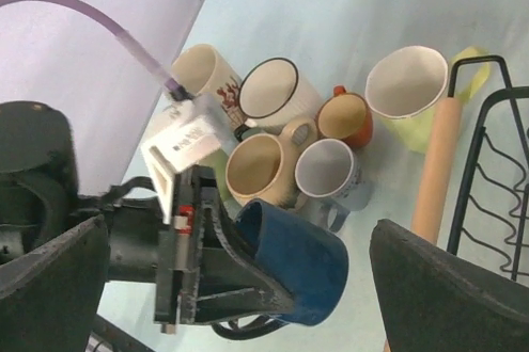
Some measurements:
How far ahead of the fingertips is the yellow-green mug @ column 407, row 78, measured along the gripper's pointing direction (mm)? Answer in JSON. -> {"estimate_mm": 308}
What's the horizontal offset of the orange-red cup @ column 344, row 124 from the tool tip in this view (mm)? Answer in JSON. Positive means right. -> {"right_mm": 126}
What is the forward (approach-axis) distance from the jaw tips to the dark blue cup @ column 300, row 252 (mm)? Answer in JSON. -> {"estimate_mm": 96}
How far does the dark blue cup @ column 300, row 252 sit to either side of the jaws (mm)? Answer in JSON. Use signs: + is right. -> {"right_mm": 46}
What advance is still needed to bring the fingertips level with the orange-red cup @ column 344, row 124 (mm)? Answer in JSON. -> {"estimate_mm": 322}
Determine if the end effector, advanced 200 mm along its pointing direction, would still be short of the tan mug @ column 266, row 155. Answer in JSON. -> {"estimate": true}
